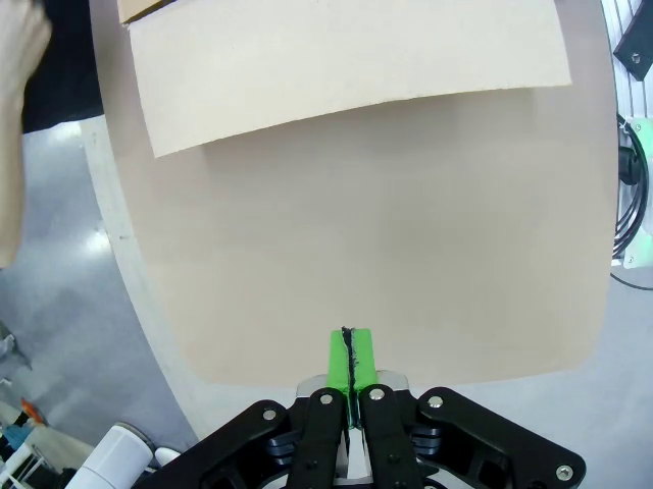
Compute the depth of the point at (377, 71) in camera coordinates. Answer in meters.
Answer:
about 0.221 m
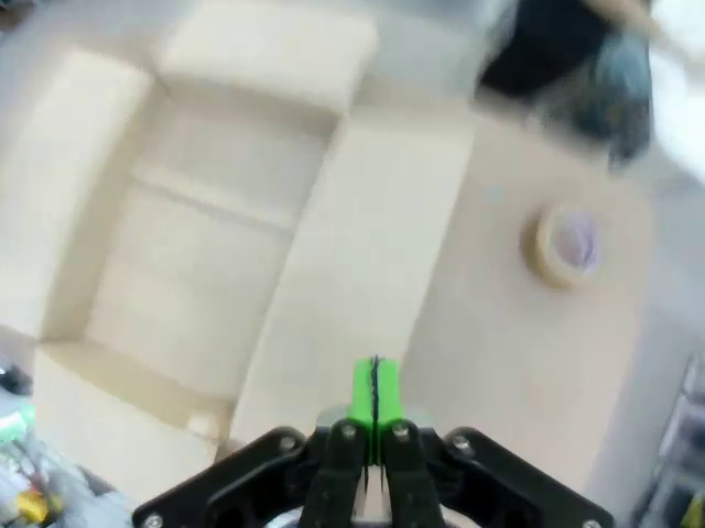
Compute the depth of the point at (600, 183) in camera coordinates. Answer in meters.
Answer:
about 0.475 m
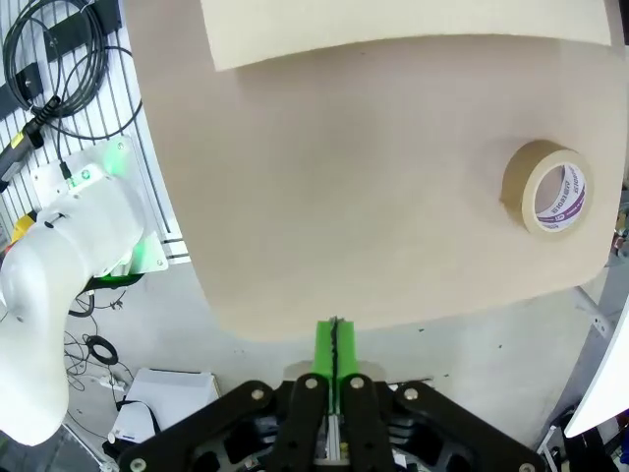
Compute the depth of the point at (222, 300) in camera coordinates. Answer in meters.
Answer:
about 0.435 m
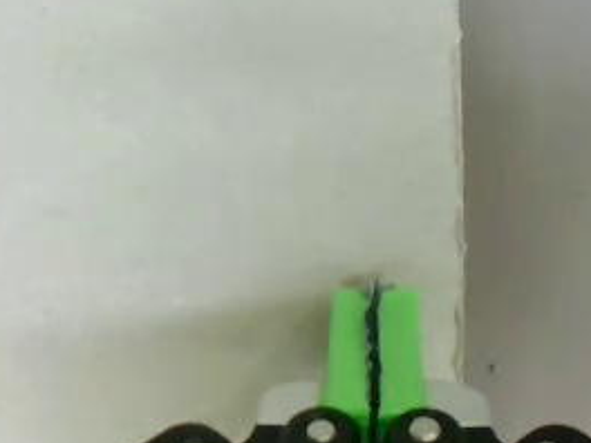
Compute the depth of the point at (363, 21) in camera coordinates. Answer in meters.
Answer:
about 0.128 m
